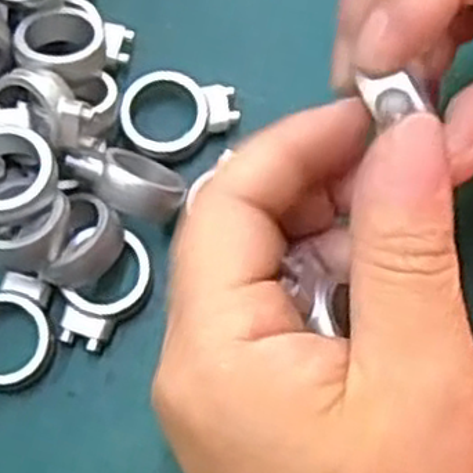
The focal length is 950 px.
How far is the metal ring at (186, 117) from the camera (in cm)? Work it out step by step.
Edge pixels: (119, 117), (240, 117)
Real span ≈ 3.6 cm
Span in the image = 240 - 119 = 121 px
Depth = focal length * real span / span in the image = 950 * 3.6 / 121 = 28.3 cm
